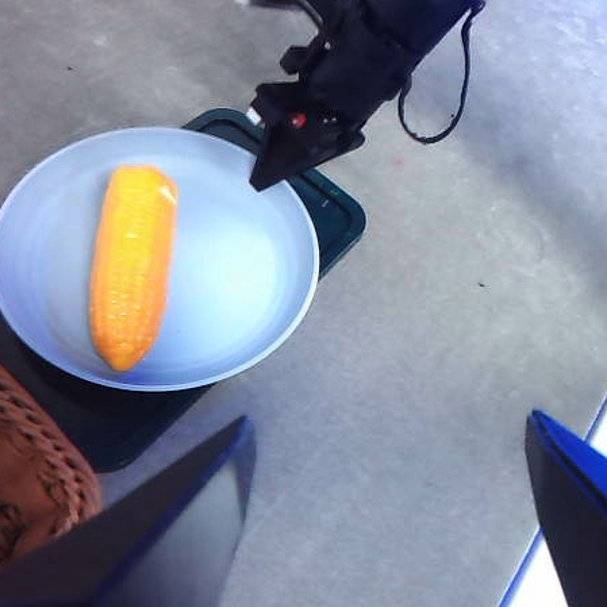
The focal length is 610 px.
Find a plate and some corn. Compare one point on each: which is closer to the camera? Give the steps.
Plate: at (268, 298), depth: about 44.0 cm
Corn: at (133, 264), depth: about 38.4 cm
Comparison: 38.4 < 44.0
Closer to the camera: corn
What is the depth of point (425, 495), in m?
0.405
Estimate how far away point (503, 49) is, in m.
0.677
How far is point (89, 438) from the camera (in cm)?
36.6
